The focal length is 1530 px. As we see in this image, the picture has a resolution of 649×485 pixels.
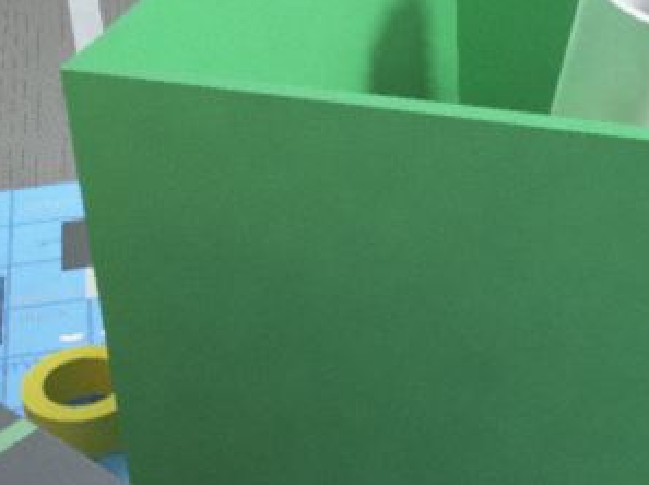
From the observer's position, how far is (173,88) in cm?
36.0

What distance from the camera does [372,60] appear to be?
1.854ft

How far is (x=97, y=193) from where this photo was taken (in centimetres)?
38.7

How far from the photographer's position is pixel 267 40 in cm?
47.2

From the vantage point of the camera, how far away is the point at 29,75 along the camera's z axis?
281.3 cm

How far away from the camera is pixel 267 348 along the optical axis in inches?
15.44

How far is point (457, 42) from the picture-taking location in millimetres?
663

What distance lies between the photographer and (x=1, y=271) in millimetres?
703
